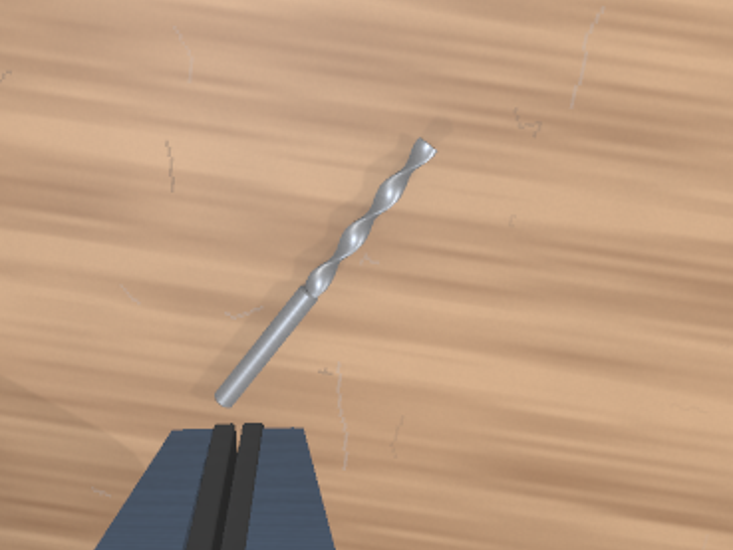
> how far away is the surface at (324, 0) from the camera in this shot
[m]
About 0.169 m
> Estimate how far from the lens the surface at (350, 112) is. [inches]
About 6.9 in
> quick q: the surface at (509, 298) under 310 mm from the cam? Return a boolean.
True
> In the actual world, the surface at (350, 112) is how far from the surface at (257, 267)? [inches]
About 1.4 in
